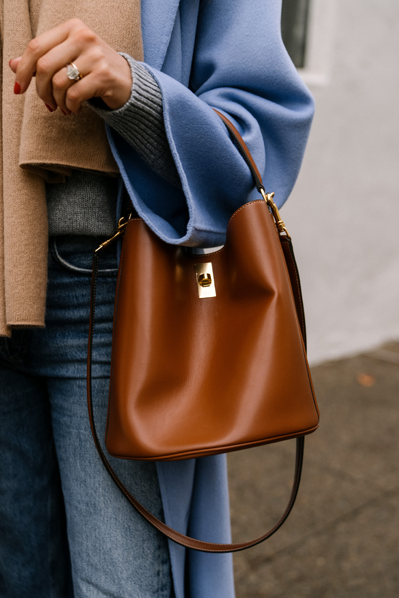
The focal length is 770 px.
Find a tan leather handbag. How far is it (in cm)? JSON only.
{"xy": [207, 348], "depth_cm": 84.1}
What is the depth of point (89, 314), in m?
0.913
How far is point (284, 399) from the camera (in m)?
0.818
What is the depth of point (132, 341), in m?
0.826
